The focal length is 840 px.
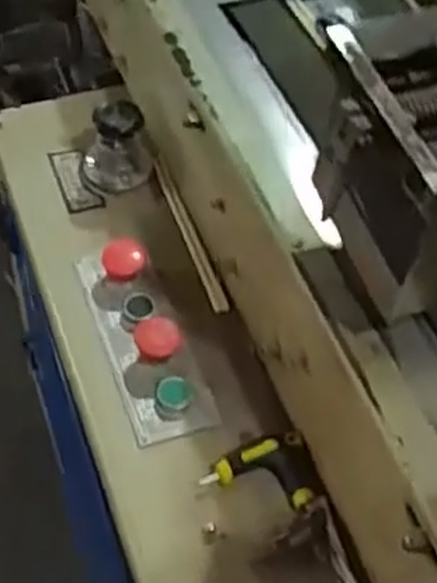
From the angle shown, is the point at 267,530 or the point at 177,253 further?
the point at 177,253

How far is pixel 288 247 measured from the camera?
2.035 feet

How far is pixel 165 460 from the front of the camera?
67.4cm

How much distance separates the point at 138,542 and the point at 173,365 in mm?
154

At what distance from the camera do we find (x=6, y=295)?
199.2 centimetres

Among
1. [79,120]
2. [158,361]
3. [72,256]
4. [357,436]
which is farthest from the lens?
[79,120]

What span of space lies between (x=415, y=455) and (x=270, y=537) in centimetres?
15.7

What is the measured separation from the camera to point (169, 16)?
0.769 m

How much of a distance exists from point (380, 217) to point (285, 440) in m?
0.250

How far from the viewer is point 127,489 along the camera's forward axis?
0.661 metres

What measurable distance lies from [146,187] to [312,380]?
0.313 m

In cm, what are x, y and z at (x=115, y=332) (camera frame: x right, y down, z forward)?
(-9.1, 3.6, 74.0)

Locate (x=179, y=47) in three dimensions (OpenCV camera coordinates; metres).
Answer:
(-0.036, -0.220, 0.758)

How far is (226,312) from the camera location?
0.762m

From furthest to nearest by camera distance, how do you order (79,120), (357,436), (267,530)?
(79,120)
(267,530)
(357,436)

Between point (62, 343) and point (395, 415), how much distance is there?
0.919 feet

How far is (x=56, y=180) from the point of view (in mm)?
846

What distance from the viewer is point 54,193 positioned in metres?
0.834

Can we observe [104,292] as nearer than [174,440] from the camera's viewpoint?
No

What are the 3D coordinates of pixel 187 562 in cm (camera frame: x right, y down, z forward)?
(-2.3, 20.2, 62.9)

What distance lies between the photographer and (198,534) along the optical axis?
639 millimetres

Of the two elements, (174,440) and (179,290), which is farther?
(179,290)

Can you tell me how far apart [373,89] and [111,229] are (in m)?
0.389
